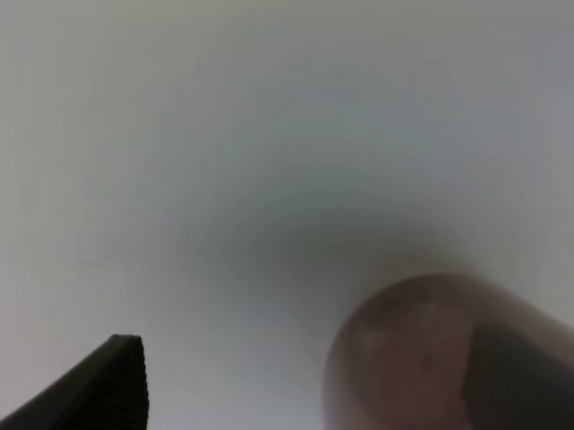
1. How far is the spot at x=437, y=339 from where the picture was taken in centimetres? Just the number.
16.5
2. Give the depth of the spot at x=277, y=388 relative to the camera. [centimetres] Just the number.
16.7
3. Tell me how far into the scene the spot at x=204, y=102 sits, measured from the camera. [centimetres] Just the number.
15.5
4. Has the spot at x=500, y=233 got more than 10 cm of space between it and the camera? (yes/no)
yes
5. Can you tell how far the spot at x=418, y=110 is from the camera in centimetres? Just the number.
15.6
